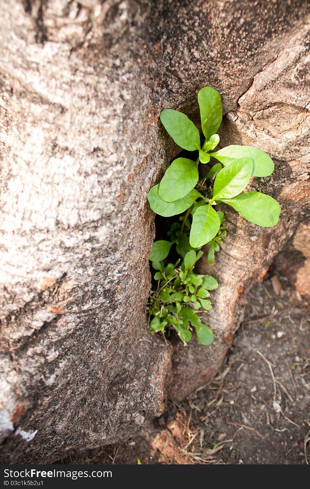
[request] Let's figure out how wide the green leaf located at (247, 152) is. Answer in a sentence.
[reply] The real-world width of the green leaf located at (247, 152) is close to 2.8 centimetres.
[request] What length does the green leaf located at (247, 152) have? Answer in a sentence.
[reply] Taking its longest dimension, the green leaf located at (247, 152) measures about 6.0 centimetres.
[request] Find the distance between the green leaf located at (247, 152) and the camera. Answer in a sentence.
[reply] The distance from the camera to the green leaf located at (247, 152) is 42.5 centimetres.
